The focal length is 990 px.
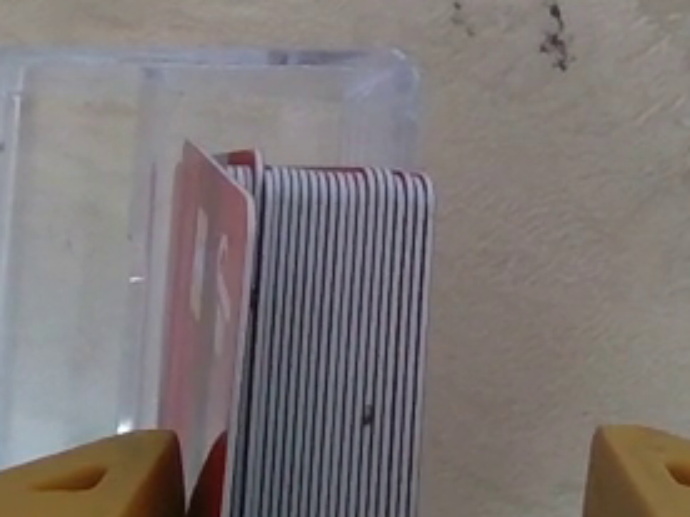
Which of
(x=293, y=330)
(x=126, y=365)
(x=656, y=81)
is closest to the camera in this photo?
(x=293, y=330)

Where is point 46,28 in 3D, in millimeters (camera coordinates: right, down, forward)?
(-56, -44, 184)

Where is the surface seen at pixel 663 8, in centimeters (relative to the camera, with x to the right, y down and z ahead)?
(5.4, -4.2, 16.0)

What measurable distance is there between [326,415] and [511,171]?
0.309 ft

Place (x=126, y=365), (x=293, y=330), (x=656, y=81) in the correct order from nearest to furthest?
(x=293, y=330)
(x=656, y=81)
(x=126, y=365)

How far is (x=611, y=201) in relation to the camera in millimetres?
164

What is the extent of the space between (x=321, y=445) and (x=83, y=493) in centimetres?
1.9

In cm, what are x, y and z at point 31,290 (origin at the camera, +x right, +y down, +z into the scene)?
(-5.8, 0.6, 18.7)

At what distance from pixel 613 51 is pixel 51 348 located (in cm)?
11.4

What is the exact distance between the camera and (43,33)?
18.4 cm

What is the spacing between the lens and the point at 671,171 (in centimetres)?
16.2

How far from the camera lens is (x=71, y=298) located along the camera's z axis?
0.186 metres

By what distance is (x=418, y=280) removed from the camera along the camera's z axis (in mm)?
83

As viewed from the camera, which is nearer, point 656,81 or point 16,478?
point 16,478

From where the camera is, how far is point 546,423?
0.553 ft

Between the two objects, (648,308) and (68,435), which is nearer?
(648,308)

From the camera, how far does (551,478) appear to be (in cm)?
16.9

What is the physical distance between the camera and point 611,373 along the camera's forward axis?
0.544ft

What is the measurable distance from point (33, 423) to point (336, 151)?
0.248 ft

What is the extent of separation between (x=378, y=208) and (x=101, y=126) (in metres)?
0.114

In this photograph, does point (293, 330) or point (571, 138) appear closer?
point (293, 330)

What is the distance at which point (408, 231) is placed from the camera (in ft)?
0.268
